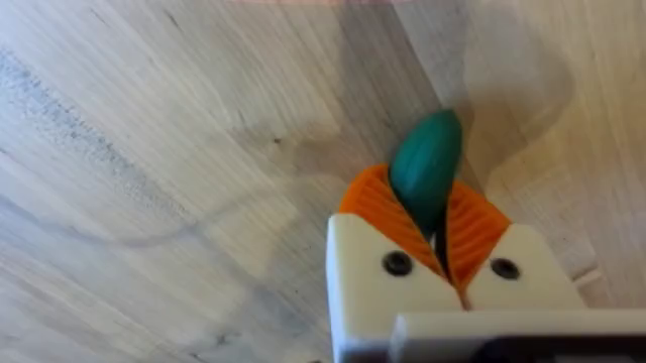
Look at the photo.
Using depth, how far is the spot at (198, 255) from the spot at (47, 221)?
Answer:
3.1 in
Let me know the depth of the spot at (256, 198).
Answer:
7.7 in
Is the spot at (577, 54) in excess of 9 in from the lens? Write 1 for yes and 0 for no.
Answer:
0
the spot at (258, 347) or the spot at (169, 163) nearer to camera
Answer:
the spot at (169, 163)
